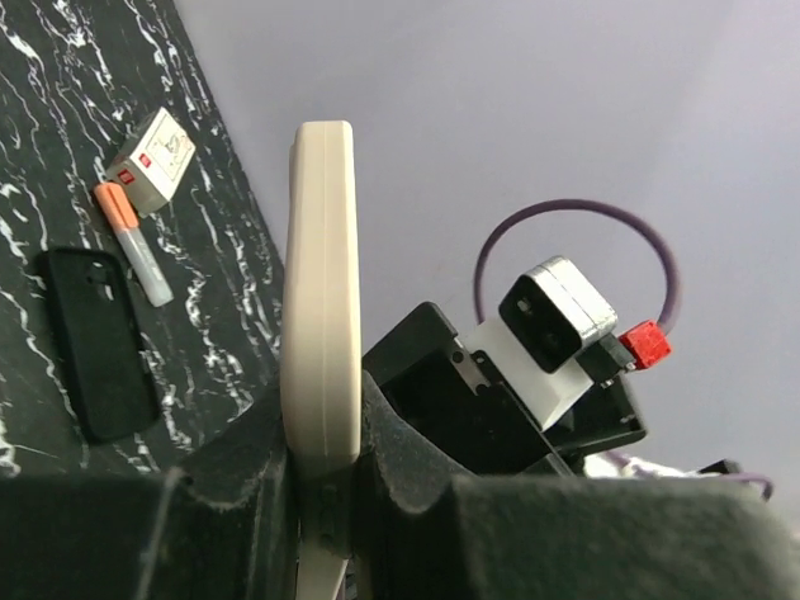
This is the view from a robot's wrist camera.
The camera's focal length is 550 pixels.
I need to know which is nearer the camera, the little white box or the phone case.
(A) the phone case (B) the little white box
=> (A) the phone case
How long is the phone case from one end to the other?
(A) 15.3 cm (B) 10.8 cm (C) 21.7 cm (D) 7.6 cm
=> (A) 15.3 cm
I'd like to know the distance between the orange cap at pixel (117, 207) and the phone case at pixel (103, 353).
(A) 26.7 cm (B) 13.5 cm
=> (B) 13.5 cm
